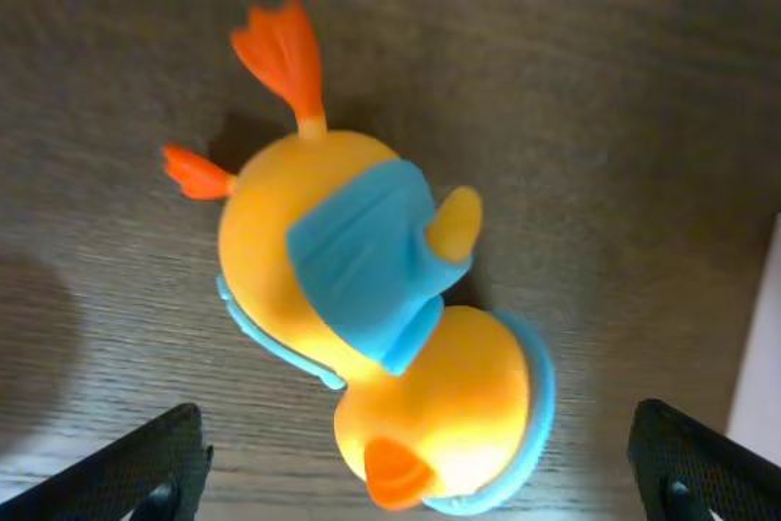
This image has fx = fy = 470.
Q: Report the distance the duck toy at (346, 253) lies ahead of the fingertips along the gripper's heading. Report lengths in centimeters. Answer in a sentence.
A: The forward offset of the duck toy at (346, 253) from the gripper's fingertips along the gripper's axis is 1.2 cm.
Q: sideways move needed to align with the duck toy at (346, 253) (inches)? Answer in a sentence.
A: The lateral move that lines the hand up with the duck toy at (346, 253) is 0.6 in left.
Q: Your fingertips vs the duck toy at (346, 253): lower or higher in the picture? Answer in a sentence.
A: The fingertips are lower in the picture.
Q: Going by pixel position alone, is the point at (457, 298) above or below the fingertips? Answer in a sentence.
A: The point at (457, 298) appears above the fingertips in the photo.
